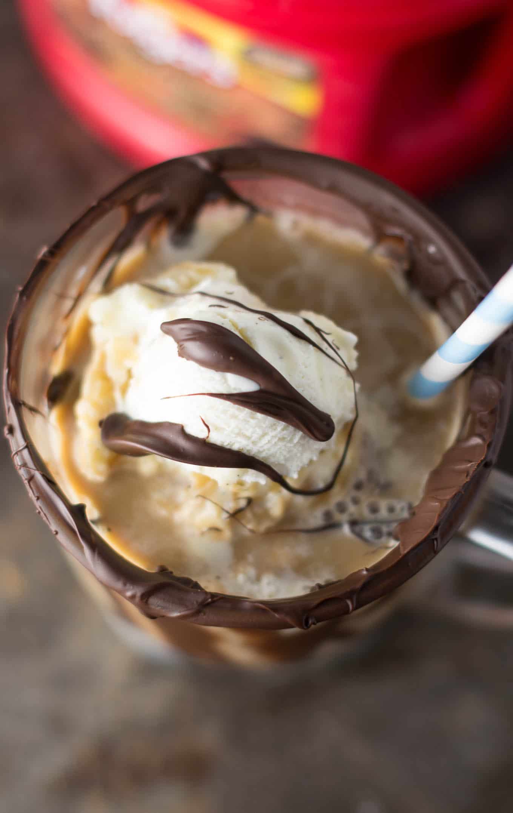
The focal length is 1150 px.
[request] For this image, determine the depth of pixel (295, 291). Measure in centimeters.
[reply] approx. 23.6cm
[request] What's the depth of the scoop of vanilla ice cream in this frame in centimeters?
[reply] approx. 19.4cm
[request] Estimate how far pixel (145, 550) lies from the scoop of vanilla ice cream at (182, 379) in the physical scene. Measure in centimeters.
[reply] approx. 3.6cm
